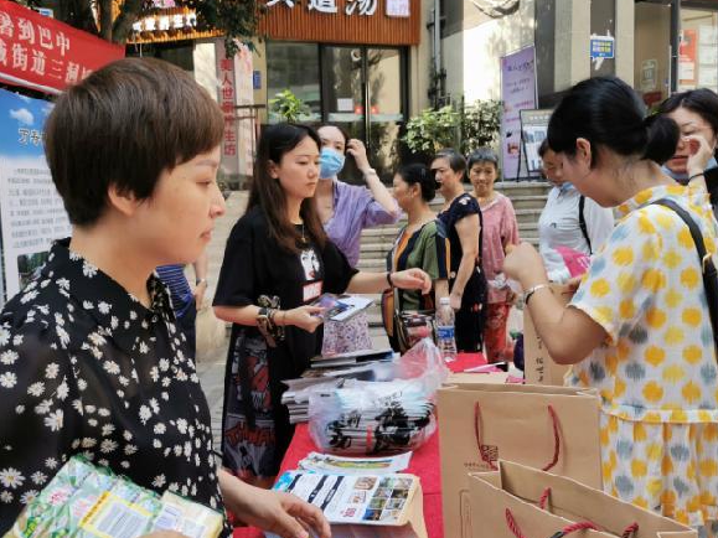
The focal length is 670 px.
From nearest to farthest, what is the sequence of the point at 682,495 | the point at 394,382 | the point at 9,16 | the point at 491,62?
1. the point at 682,495
2. the point at 394,382
3. the point at 9,16
4. the point at 491,62

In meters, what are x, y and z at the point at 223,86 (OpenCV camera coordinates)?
(-2.52, -3.40, 12.29)

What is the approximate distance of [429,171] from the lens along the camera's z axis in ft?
13.7

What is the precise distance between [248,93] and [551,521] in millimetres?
12303

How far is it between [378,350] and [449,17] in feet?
42.3

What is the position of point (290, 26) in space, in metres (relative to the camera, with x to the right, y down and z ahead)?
(-1.35, -4.79, 13.13)

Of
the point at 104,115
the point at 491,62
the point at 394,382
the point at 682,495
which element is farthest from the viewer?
the point at 491,62

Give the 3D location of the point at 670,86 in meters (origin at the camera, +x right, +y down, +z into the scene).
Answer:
(5.01, -2.95, 11.05)

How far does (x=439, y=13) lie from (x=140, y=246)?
14169mm

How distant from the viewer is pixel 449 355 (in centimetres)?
295

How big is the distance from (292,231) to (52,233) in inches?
42.7

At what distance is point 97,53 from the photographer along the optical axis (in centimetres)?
330

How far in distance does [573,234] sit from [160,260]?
9.99ft

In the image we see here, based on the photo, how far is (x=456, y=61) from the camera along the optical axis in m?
14.0

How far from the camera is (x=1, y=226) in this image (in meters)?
2.42

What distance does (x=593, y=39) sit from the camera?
10980mm

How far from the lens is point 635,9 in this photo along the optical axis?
1207cm

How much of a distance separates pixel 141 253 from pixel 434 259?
278cm

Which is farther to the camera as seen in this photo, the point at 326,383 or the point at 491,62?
the point at 491,62

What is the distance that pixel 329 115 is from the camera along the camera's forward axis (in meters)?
13.8

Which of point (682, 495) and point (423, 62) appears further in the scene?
point (423, 62)

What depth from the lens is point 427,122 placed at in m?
12.9

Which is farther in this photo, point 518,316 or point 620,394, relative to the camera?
point 518,316
